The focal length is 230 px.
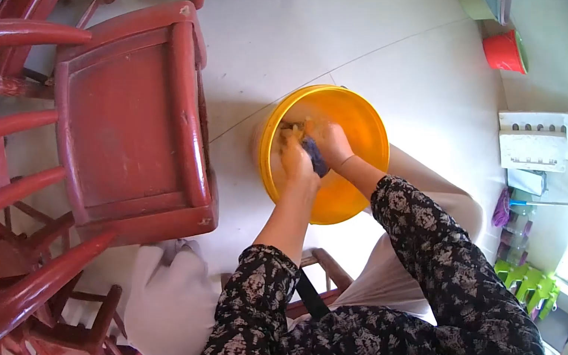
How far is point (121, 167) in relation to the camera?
0.950 feet

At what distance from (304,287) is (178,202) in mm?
266

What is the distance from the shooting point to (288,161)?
15.88 inches

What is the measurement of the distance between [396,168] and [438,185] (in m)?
0.097

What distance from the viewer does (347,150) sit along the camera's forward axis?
1.368 feet

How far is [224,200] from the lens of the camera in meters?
0.646

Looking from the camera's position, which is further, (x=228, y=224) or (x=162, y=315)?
(x=228, y=224)

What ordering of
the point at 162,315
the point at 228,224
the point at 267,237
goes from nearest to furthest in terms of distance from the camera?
the point at 162,315, the point at 267,237, the point at 228,224

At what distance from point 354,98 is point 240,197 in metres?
0.419

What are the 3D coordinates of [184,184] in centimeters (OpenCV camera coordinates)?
(-14.7, 1.0, 31.6)

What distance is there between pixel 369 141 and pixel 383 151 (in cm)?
4.9

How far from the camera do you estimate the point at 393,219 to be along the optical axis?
316mm

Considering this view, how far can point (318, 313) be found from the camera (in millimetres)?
329

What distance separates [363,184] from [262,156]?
0.181 m

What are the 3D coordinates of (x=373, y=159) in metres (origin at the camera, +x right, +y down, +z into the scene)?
(0.207, -0.043, 0.503)

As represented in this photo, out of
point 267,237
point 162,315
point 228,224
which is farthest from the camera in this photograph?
point 228,224

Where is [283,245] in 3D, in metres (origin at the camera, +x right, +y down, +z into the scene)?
(-0.001, 0.098, 0.323)

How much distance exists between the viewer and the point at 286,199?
1.190ft

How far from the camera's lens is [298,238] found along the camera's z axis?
0.342 m

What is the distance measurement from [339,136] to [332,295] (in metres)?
0.384

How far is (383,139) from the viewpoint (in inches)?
17.64
